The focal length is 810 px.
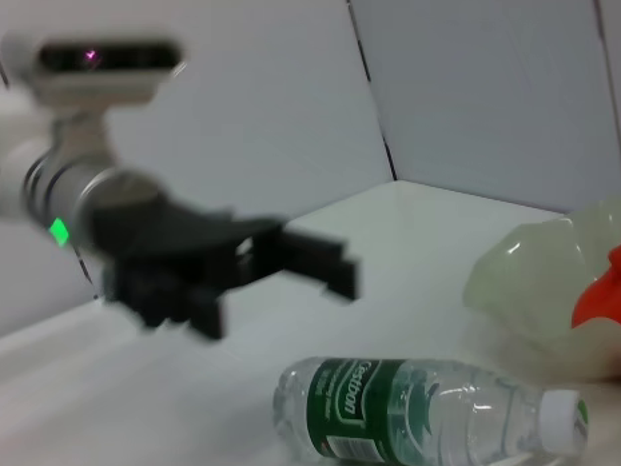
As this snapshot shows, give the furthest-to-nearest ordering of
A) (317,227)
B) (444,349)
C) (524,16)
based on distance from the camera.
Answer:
(317,227) → (524,16) → (444,349)

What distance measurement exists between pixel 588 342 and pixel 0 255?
0.664 metres

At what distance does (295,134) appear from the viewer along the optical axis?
981 millimetres

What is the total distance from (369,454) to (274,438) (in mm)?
103

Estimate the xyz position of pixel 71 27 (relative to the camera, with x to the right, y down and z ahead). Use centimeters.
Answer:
(-25.0, -21.6, 86.8)

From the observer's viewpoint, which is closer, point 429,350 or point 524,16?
point 429,350

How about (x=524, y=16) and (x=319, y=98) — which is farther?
(x=319, y=98)

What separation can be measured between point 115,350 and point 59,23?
0.354 meters

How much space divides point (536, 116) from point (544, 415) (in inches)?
16.10

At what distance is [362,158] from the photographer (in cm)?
102.1

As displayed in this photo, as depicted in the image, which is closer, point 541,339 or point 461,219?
point 541,339

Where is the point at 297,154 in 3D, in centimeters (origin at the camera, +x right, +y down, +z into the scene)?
(-1.6, -9.6, 98.8)

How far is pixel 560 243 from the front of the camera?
0.599 meters

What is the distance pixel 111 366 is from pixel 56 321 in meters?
0.188

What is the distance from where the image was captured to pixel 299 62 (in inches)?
37.90

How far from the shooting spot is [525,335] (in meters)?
0.464

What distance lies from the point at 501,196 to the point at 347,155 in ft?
0.765

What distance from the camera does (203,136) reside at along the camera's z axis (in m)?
0.944

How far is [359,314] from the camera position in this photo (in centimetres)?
67.9

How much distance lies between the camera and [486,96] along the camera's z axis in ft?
2.635

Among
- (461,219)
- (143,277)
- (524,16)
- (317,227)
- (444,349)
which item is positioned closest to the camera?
(143,277)

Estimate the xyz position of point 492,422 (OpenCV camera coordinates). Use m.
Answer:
(0.095, 0.099, 0.419)

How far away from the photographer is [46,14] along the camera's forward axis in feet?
2.811
